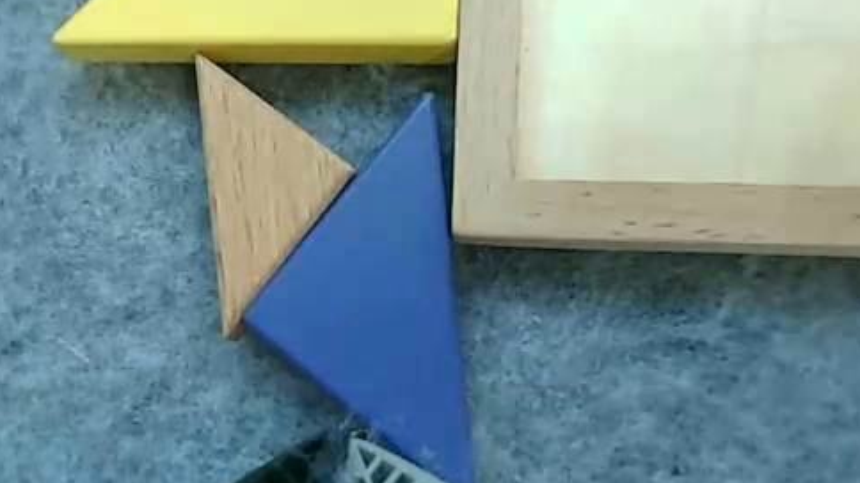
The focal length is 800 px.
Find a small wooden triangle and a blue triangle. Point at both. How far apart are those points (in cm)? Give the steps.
Small wooden triangle: pixel (274, 180), depth ≈ 13.0 cm
Blue triangle: pixel (358, 308), depth ≈ 12.7 cm
Offset across the image ≈ 2.5 cm
Depth offset = 13.0 − 12.7 = 0.3 cm
Distance = √(offset across the image² + depth offset²) = √(2.5² + 0.3²) = 2.5 cm
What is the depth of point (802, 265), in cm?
13.0
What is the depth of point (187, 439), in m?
0.14
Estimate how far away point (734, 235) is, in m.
0.12
